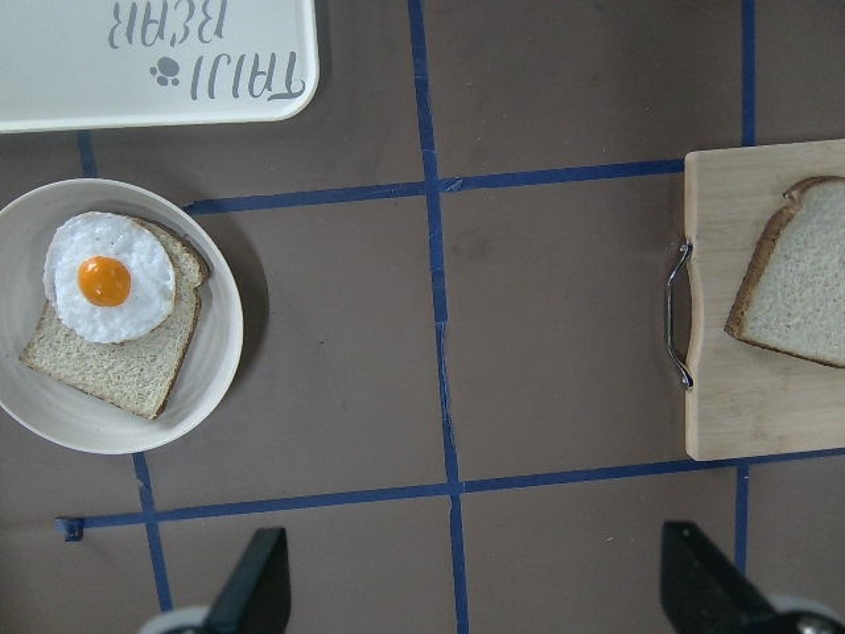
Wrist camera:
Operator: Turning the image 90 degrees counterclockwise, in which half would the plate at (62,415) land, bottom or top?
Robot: bottom
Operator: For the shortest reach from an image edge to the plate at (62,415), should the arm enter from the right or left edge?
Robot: left
